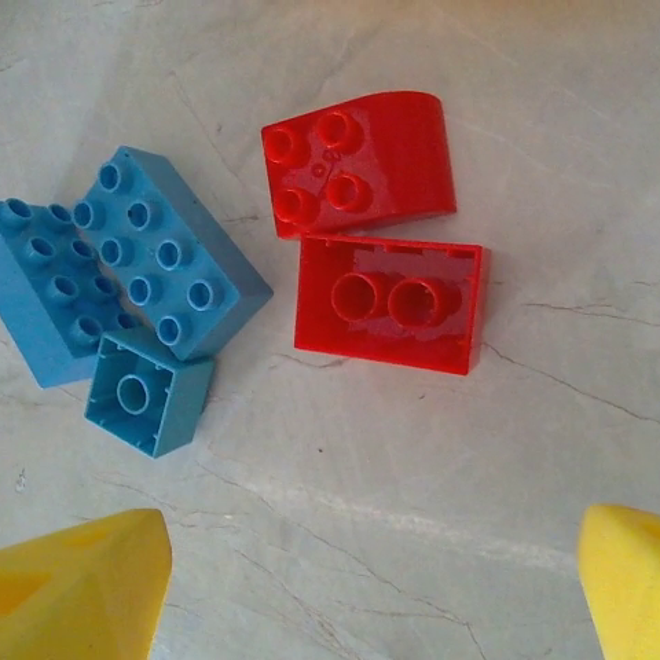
Question: Should someone behind the camera, looking the same way, grab the long blue lego @ (179,267) with their left or right hand if they want to reach across their body?
Answer: right

Question: To drag a selection box from the center of the small blue lego @ (147,395) to the center of the red lego @ (356,164) in top-origin pixel coordinates, would the y displacement be positive or negative?
Answer: negative

Question: Which half of the picture (left or right) would you mask so that the small blue lego @ (147,395) disappears?
Answer: left

Question: Treated as a south-up map, would the red lego @ (356,164) lie to the north of the long blue lego @ (179,267)?
Answer: no

Question: If a robot mixed up left and right and fetched what it thought was the right one of the small blue lego @ (147,395) and the red lego @ (356,164) in this image, which would it bring, the small blue lego @ (147,395) or the red lego @ (356,164)?
Answer: the small blue lego

Question: If a waterline drawn on the image rose steadily from its bottom edge, which of the small blue lego @ (147,395) or the long blue lego @ (179,267) would it reach first?
Answer: the small blue lego

